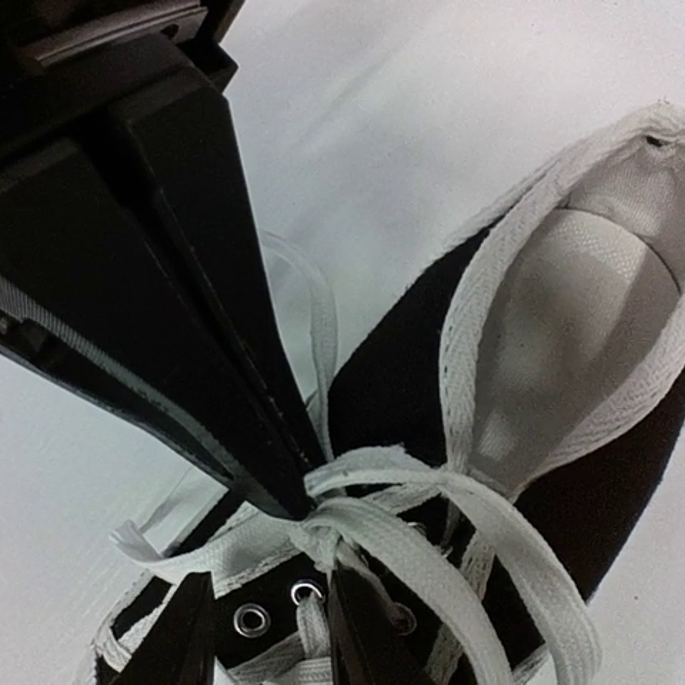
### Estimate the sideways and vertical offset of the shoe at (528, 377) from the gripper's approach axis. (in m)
0.064 right, 0.032 up

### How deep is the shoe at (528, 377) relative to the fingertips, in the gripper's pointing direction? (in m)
0.034

